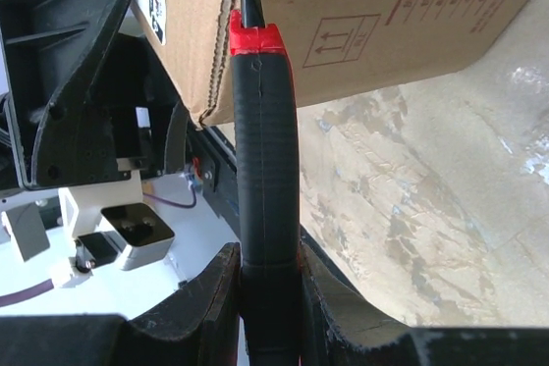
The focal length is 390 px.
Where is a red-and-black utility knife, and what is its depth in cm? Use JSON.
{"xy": [266, 129], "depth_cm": 10.5}
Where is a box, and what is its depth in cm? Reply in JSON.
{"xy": [366, 26], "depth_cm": 15.0}
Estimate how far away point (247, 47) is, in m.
0.101
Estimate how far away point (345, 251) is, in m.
0.422
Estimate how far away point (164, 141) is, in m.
0.272
